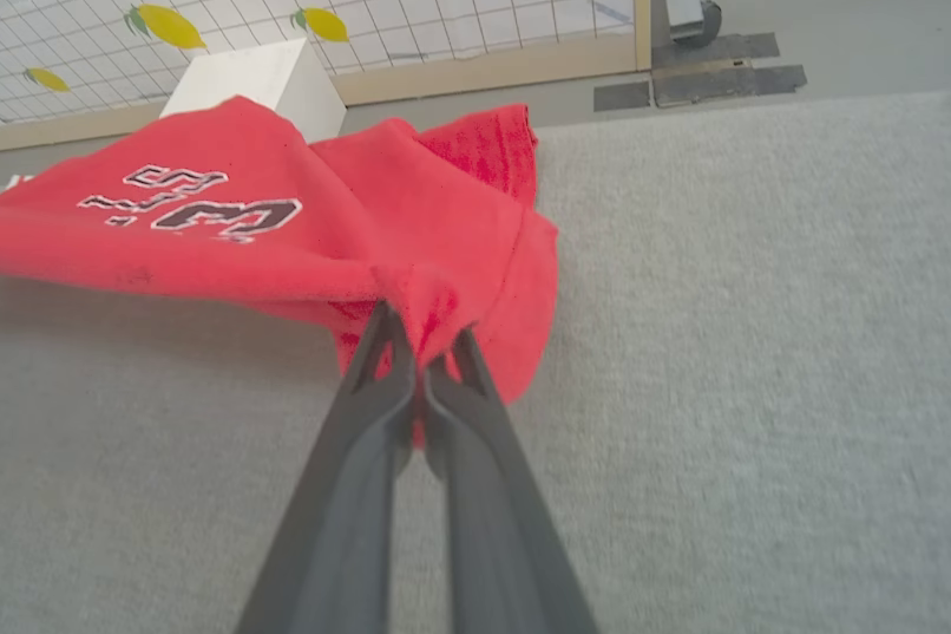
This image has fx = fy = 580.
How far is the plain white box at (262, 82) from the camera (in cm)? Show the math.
Real size ≈ 24.8 cm
Endpoints: (187, 69), (337, 96)
Size in the image = sqrt((337 - 187)^2 + (96 - 69)^2) = 152 px
Distance from the camera = focal length * real size / size in the image = 580 * 24.8 / 152 = 94.6 cm
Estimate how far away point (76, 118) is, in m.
1.19
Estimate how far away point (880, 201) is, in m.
0.23
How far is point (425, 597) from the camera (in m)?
0.20
